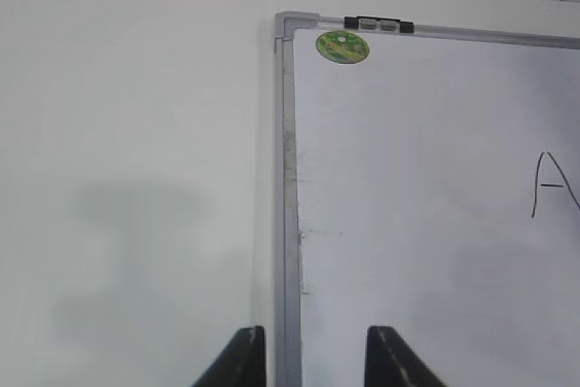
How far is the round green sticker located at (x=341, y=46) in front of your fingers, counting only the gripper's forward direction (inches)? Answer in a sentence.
Measured along the approach axis, the fingertips are short of the round green sticker located at (x=341, y=46) by 16.0 in.
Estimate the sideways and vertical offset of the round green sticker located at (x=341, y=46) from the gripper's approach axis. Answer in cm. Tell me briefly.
Move 2.8 cm right and 6.2 cm up.
